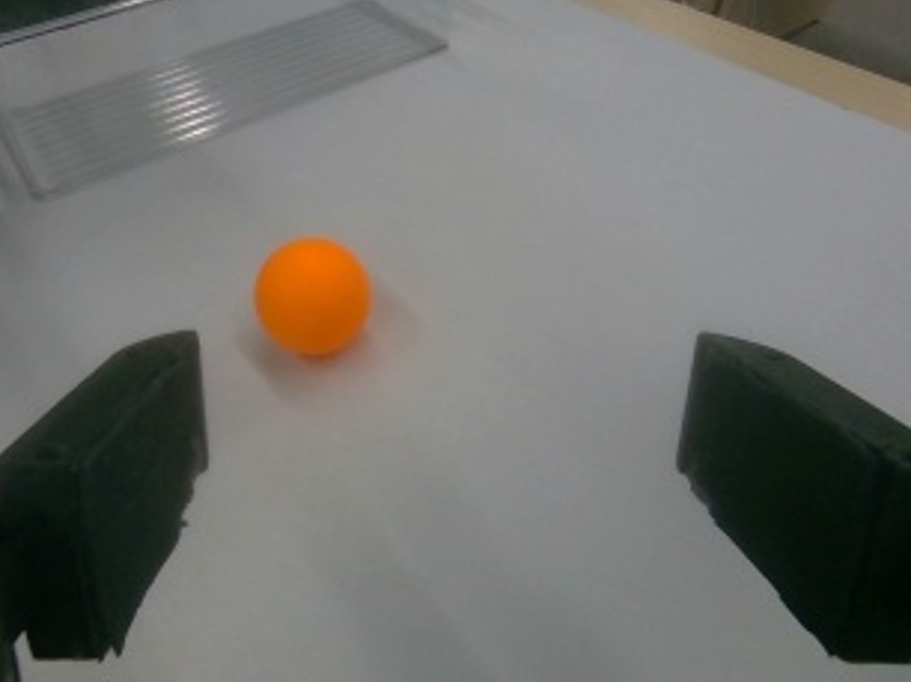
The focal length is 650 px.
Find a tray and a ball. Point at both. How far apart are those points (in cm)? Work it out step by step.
Tray: at (189, 58), depth ≈ 31.3 cm
Ball: at (311, 293), depth ≈ 21.1 cm
Difference across the image ≈ 13.9 cm
Depth difference = 31.3 - 21.1 = 10.2 cm
Distance = √(difference across the image² + depth difference²) = √(13.9² + 10.2²) = 17.2 cm
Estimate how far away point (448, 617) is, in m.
0.17
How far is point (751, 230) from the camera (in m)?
0.28
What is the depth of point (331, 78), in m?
0.36
